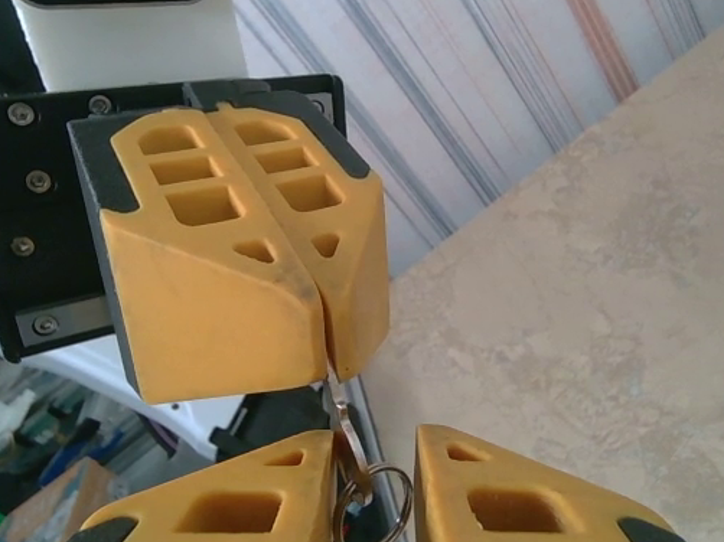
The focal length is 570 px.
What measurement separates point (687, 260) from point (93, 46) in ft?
1.550

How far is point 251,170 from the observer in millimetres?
106

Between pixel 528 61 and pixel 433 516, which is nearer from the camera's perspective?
pixel 433 516

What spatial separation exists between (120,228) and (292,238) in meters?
0.026

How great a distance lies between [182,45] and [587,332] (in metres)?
0.428

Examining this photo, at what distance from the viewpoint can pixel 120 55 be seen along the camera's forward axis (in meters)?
0.135

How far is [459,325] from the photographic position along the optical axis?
1.942ft

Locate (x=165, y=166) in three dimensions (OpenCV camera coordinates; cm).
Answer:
(-3.6, -1.9, 10.4)

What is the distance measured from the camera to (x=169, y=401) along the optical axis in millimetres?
99

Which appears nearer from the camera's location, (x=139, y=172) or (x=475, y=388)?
(x=139, y=172)

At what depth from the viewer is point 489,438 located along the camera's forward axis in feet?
1.556

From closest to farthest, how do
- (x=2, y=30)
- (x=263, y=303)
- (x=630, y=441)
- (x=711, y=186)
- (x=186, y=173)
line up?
(x=263, y=303) → (x=186, y=173) → (x=2, y=30) → (x=630, y=441) → (x=711, y=186)

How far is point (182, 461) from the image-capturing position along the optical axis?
749mm

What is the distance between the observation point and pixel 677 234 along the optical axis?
1.598 feet

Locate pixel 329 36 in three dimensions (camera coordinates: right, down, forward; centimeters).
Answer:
(-3.7, -26.9, 64.1)

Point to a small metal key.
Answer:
(346, 414)

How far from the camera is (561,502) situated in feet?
0.227
